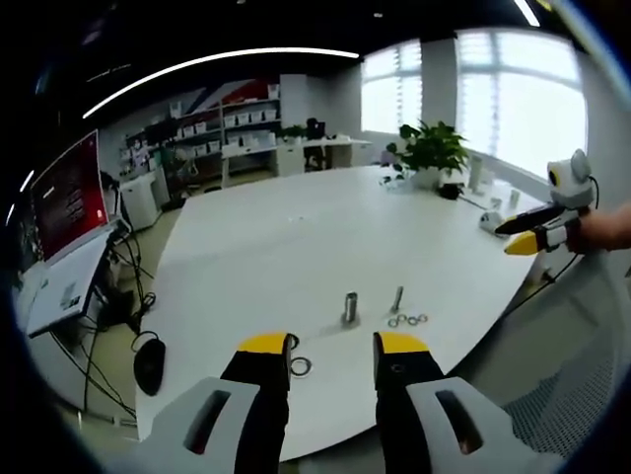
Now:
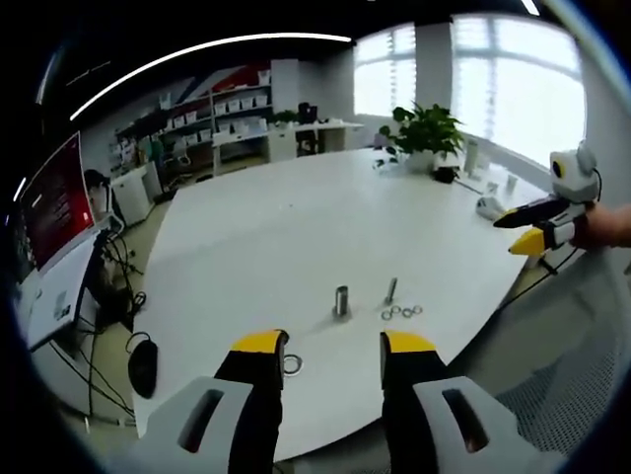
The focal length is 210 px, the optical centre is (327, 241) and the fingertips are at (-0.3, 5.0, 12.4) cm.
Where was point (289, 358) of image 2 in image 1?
[299, 360]
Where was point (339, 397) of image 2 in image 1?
[346, 399]
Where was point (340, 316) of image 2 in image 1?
[349, 322]
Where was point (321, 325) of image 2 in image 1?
[330, 330]
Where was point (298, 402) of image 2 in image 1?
[305, 404]
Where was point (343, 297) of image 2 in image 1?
[353, 304]
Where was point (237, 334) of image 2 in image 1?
[244, 335]
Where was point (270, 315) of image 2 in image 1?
[279, 319]
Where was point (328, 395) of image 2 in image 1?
[335, 397]
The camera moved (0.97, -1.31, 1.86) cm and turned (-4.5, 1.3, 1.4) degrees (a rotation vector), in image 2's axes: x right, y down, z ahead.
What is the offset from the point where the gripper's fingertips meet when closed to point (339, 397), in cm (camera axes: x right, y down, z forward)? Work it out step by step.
Same point in image 1: (346, 399)
Lens distortion: large, but it mostly cancels out here
Without the rotation = (346, 399) rotated by (4.5, -1.3, -1.4) degrees = (344, 374)
Parallax in y = 374 - 397 = -23 px
Pixels from centre = 374 - 241 = 133 px
Depth = (focal length · move down - pixels from centre · move ahead) / parallax = (210 · (-1.31) - 133 · 1.86) / (-23) = (-275.1 - 247.38) / (-23) = -522.48 / (-23) = 22.7 cm
Right of the camera ≈ 1.6 cm
Down from the camera ≈ 21.1 cm
From the fingertips = (right, down, depth) - fingertips = (1.6, 21.1, 22.7) - (-0.3, 5.0, 12.4) = (1.9, 16.1, 10.3) cm
Between the fingers? no
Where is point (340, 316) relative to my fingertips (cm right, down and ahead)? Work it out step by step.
Same point in image 1: (349, 322)
Lens distortion: too large to triangulate
Estimated depth ≈ 33.0 cm
Right of the camera ≈ 2.1 cm
Down from the camera ≈ 12.3 cm
From the fingertips = (right, down, depth) - fingertips = (2.1, 12.3, 33.0) - (-0.3, 5.0, 12.4) = (2.4, 7.3, 20.6) cm
Between the fingers? no
